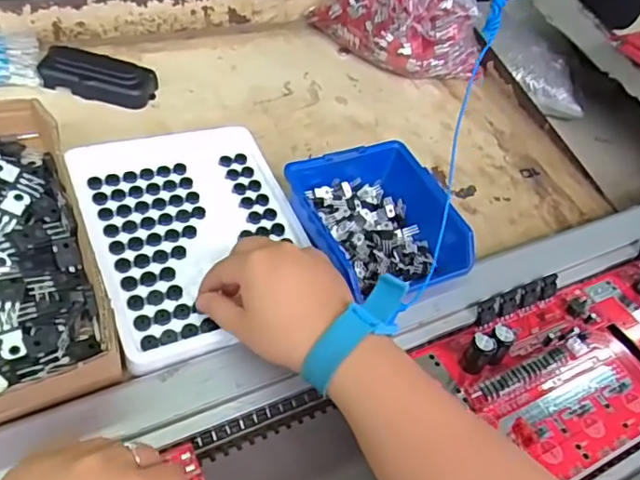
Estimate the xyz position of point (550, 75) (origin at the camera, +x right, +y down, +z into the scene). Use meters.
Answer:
(0.345, -0.247, 0.861)

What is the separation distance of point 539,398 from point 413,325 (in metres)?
0.105

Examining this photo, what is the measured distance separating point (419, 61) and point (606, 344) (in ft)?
1.181

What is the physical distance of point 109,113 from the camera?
0.547 meters

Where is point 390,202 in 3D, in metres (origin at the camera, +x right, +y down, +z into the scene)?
(0.063, -0.034, 0.512)

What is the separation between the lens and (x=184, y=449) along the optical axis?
0.352m

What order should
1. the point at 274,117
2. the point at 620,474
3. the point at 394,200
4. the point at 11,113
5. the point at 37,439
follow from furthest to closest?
1. the point at 274,117
2. the point at 394,200
3. the point at 11,113
4. the point at 620,474
5. the point at 37,439

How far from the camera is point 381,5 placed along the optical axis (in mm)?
637

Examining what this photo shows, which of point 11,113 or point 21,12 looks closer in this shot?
point 11,113

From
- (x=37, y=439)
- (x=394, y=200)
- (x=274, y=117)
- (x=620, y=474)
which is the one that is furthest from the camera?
(x=274, y=117)

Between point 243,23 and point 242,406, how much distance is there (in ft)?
1.579

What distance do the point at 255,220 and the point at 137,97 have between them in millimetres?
187

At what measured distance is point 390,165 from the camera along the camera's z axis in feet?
1.694

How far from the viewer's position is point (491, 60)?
716 mm

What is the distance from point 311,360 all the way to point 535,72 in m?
0.702

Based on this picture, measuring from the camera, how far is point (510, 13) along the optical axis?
913mm

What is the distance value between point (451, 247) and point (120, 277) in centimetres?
26.0

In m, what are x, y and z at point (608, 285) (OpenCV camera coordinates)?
(0.259, 0.041, 0.515)

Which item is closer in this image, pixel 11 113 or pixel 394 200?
pixel 11 113

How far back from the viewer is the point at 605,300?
502 millimetres

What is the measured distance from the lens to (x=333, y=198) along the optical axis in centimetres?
48.6

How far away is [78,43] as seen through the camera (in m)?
0.608

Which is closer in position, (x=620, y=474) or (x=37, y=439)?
(x=37, y=439)
